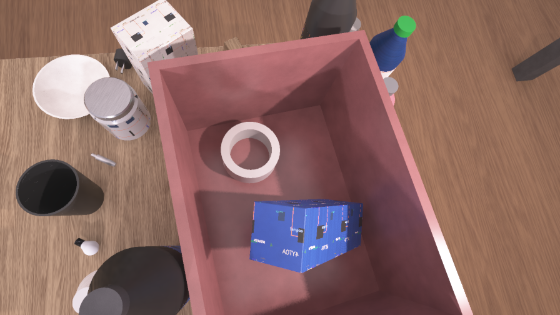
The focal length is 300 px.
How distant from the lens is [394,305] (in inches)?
17.71

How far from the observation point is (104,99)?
18.85 inches

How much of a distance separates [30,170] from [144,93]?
0.239 metres

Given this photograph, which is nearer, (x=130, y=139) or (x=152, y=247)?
(x=152, y=247)

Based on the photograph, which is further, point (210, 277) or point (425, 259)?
point (210, 277)

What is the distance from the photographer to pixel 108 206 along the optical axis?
0.535m

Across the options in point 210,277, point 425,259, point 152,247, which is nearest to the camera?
point 152,247

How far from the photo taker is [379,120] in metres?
0.428

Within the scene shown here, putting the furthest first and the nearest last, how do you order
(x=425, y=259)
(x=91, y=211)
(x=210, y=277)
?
(x=91, y=211) → (x=210, y=277) → (x=425, y=259)

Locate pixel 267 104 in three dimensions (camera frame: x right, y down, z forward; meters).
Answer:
(-0.024, -0.098, 0.567)

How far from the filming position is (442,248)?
1.198 feet

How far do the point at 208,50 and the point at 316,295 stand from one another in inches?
20.74

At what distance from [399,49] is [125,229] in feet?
1.813

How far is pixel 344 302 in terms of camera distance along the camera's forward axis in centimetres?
54.0

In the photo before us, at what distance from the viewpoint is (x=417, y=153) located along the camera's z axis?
138.1 centimetres

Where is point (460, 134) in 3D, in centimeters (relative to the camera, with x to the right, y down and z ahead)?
(85.0, -10.8, 143.7)

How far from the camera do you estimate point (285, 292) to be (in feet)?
1.745

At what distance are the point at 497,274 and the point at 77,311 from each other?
1500 millimetres

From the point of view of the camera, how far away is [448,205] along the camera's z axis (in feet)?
4.367

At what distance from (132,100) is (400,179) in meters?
0.423

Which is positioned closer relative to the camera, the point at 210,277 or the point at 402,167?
the point at 402,167

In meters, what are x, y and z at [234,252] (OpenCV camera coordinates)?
(-0.081, 0.168, 0.538)

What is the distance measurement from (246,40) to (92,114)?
3.478ft
